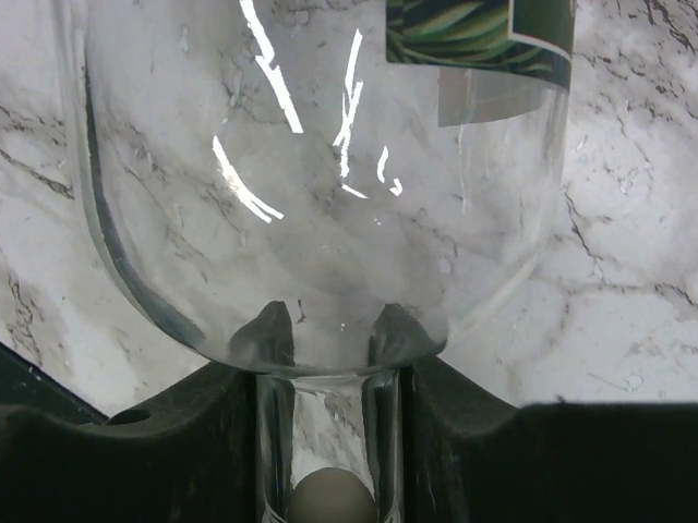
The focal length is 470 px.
What depth does the camera see the surface at [483, 39] at? (Unit: centimetres)
Answer:
11.8 cm
Between the surface at [338, 73] and the surface at [483, 39], how far is it? (Unit: centimetres)
Answer:
3.8 cm
How far is the surface at [429, 125] from me, looking through this camera? (Unit: centimetres)
Answer:
12.5 cm
The surface at [338, 73] is how far from the camera? (Unit: centimetres)
Answer:
12.7 cm
Need depth of the surface at [136, 314] from the camera. (Unit: centimetres)
Answer:
19.0 cm
What is the distance between the camera and the surface at [624, 275]? (Unit: centimetres)
Answer:
16.5 cm
Guess how far the surface at [479, 167] is from the lens. (Unit: centimetres)
Answer:
12.9 cm
Camera-to-surface at [651, 386] range? (Unit: centimetres)
Answer:
17.8 cm
